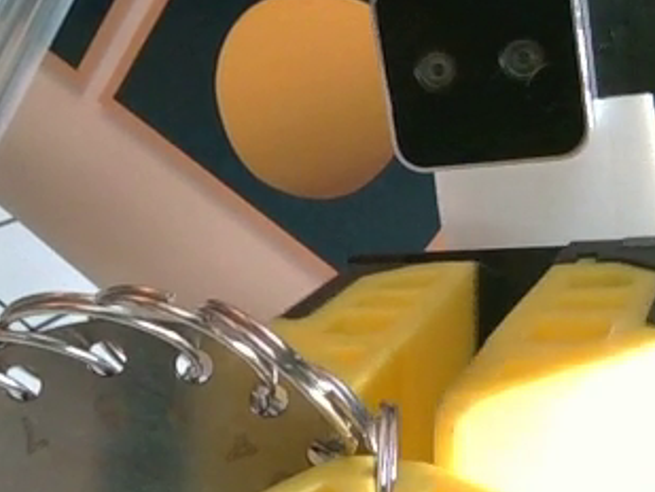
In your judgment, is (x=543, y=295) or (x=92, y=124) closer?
(x=543, y=295)

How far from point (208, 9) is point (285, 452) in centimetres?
66.7

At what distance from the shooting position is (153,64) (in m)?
0.75

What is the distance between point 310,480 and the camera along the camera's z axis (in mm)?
86

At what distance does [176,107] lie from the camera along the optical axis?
2.464 feet

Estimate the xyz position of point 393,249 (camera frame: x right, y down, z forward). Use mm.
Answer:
(57, 2, 724)

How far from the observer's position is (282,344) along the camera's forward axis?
0.317 ft

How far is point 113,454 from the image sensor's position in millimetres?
99

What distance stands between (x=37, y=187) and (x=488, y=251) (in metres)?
0.72

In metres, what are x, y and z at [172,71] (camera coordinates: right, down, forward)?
(-0.137, -0.156, 0.743)

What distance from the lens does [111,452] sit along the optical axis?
0.324ft

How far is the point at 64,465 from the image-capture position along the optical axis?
10.0 cm

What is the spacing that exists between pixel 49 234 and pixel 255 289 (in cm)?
21.6

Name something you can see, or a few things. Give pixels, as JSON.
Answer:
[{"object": "keyring", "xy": [386, 471]}]

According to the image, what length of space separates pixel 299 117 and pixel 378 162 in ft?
0.26

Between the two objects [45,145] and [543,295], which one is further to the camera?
[45,145]

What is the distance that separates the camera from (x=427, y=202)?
0.70 m

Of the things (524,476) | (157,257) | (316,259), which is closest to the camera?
(524,476)
